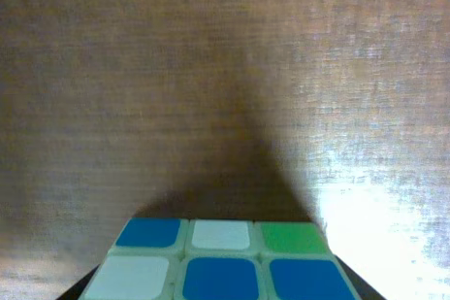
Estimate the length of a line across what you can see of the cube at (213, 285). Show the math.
Actual size: about 1.9 cm
Opposite edges: (176, 285), (264, 285)
Apparent size = 264 - 176 = 88 px
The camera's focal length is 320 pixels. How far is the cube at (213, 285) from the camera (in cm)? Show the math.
Depth = focal length * actual size / apparent size = 320 * 1.9 / 88 = 6.9 cm
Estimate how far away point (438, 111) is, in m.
0.085
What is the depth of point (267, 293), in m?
0.066
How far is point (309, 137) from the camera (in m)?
0.088
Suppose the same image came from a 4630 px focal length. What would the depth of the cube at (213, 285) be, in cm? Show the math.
Depth = focal length * actual size / apparent size = 4630 * 1.9 / 88 = 100.0 cm
